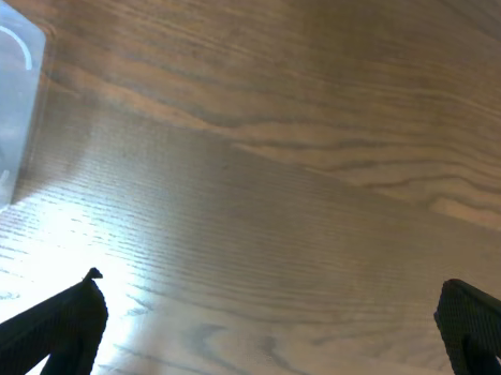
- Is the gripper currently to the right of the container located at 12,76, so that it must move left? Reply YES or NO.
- YES.
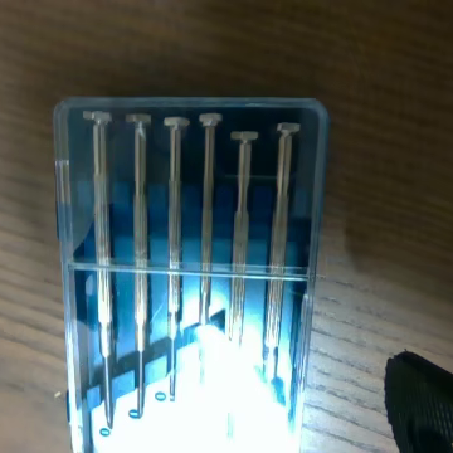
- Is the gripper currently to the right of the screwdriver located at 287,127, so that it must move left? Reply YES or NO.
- NO.
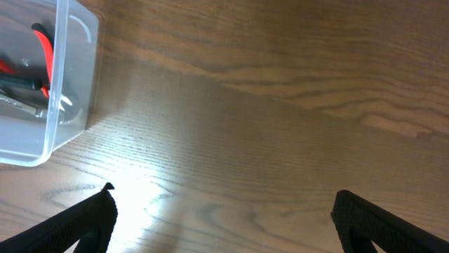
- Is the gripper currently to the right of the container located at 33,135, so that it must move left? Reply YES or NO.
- YES.
